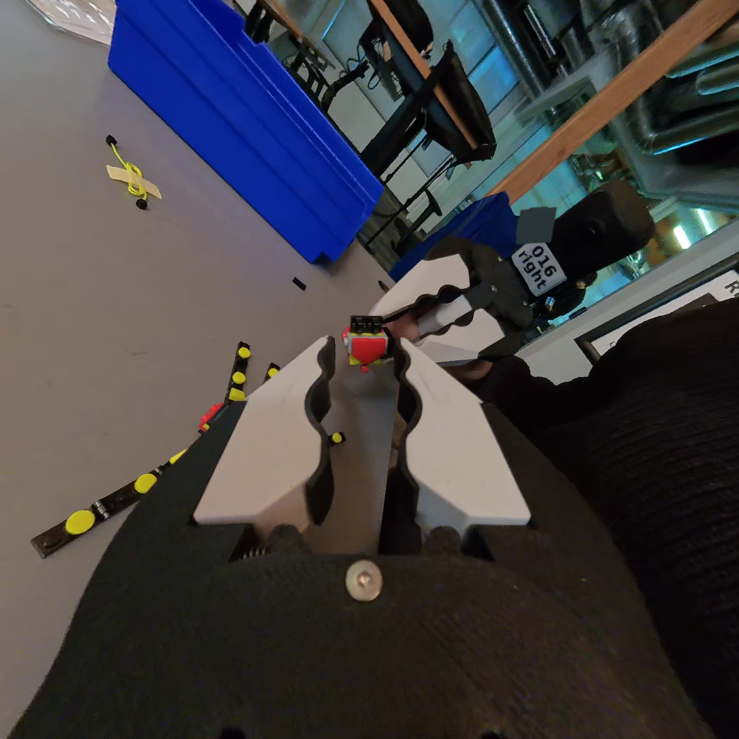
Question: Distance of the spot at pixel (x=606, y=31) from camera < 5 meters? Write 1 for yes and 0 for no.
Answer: 1

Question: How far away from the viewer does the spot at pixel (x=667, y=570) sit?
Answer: Its depth is about 0.129 meters.

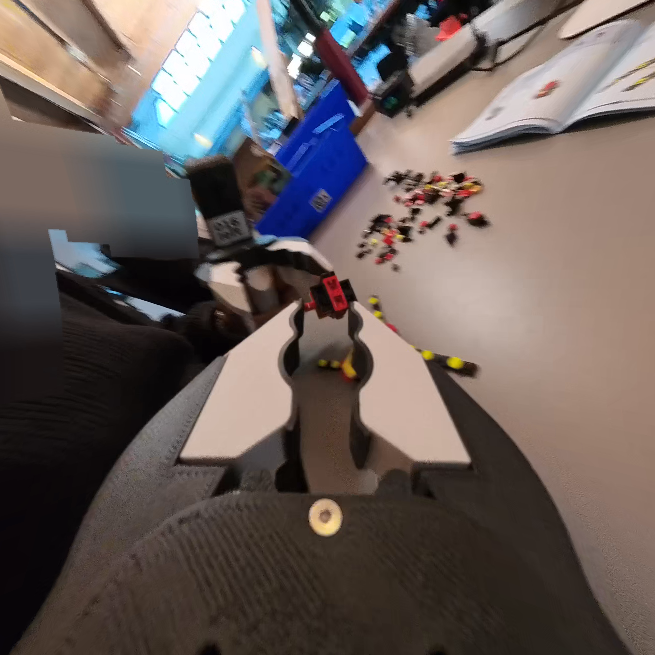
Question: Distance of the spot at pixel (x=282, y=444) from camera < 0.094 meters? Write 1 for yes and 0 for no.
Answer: 1

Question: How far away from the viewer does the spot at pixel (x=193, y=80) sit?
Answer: Its depth is about 4.625 meters.

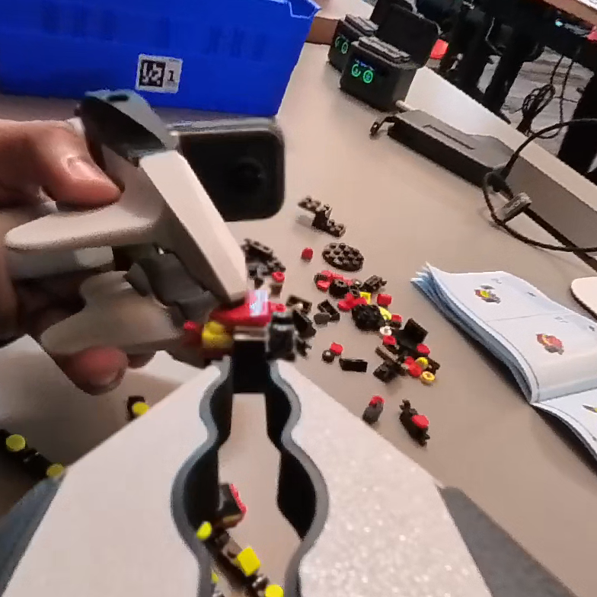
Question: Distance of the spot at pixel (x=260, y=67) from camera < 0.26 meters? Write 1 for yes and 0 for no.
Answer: 0

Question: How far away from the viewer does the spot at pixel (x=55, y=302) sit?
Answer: Its depth is about 0.230 meters.

